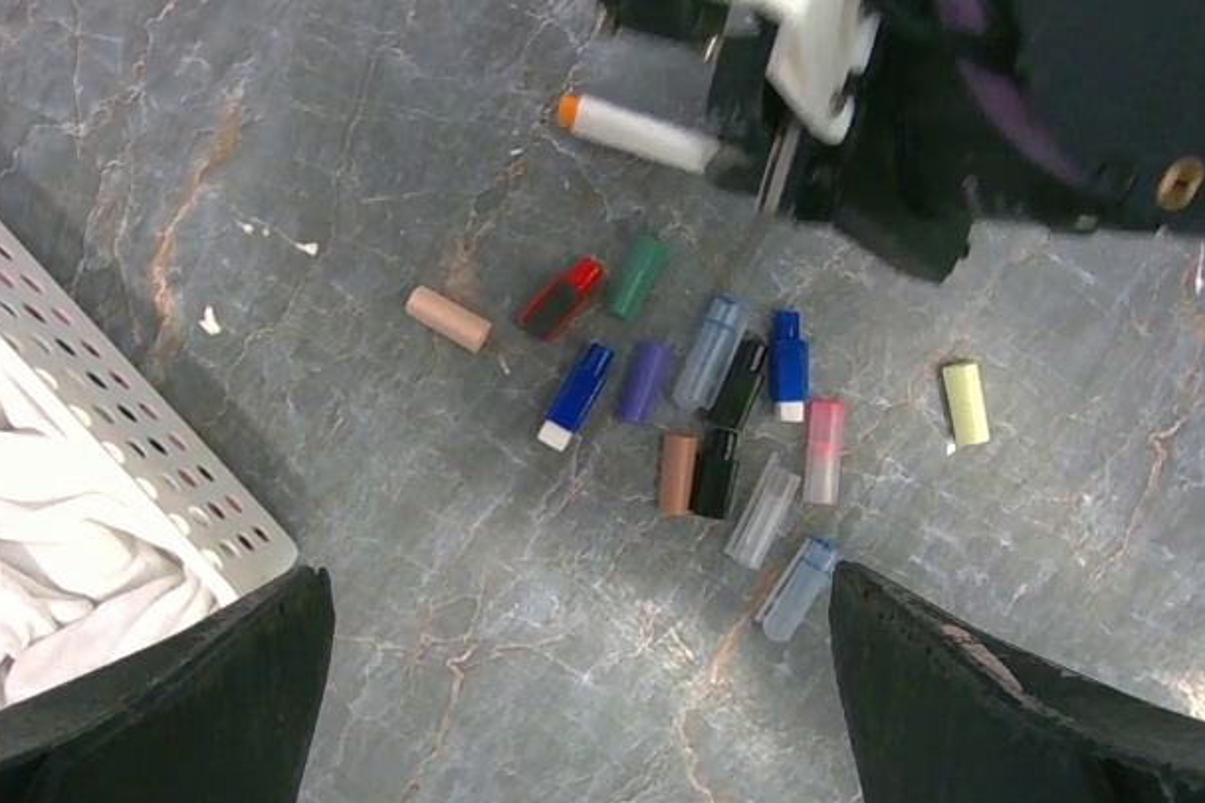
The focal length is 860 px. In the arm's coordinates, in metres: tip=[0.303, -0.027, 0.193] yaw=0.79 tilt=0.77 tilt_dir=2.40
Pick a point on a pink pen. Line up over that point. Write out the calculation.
Pink pen: at (829, 411)
Going straight down, the gripper lands at: (597, 473)
Error right in the picture: about 0.086 m
Error up in the picture: about 0.024 m
Picture right, in the arm's axes = (cos(yaw), sin(yaw)) = (cos(0.79), sin(0.79)) = (0.704, 0.710)
Picture up, in the arm's axes = (-sin(yaw), cos(yaw)) = (-0.710, 0.704)
Move = error right * picture right + error up * picture up = 0.086 * (0.704, 0.710) + 0.024 * (-0.710, 0.704) = (0.044, 0.078) m
Goal = tip + move = (0.303, -0.027) + (0.044, 0.078) = (0.347, 0.051) m
Length of the move = sqrt(0.044^2 + 0.078^2) = 0.090 m
Lined up already (within 0.02 m)? 0.090 >= 0.02, so no
